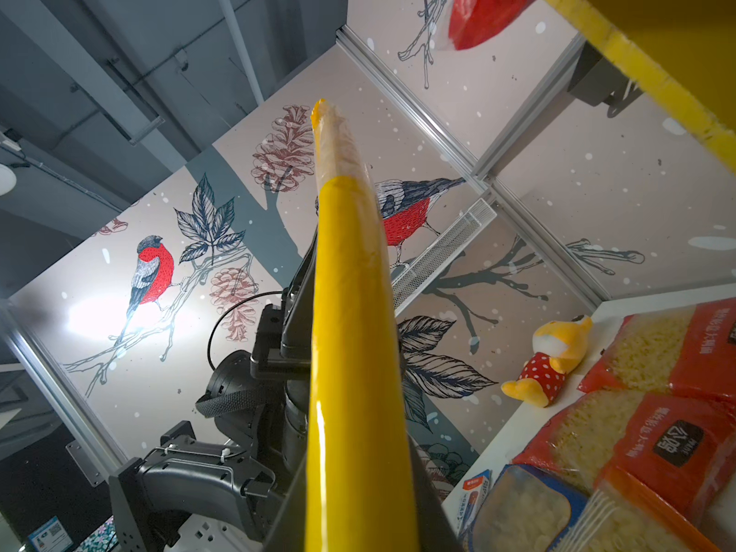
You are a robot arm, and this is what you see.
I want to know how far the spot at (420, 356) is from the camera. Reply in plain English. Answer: The spot at (420, 356) appears at a camera distance of 74.4 cm.
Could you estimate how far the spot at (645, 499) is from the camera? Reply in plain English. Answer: Seen from the camera, the spot at (645, 499) lies at a depth of 30.0 cm.
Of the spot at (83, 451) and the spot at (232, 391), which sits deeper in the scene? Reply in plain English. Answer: Given the spot at (83, 451) and the spot at (232, 391), the farther one from the lens is the spot at (83, 451).
